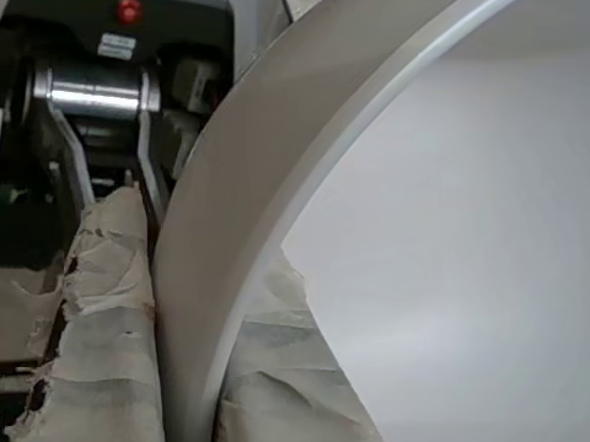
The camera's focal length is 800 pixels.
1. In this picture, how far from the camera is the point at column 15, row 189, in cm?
108.6 cm from the camera.
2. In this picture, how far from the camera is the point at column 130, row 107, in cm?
101.1 cm from the camera.
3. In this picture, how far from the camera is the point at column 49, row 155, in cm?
94.7 cm from the camera.
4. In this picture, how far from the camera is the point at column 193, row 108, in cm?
107.0 cm from the camera.
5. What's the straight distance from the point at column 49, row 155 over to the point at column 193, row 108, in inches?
Straight line: 8.4 in.
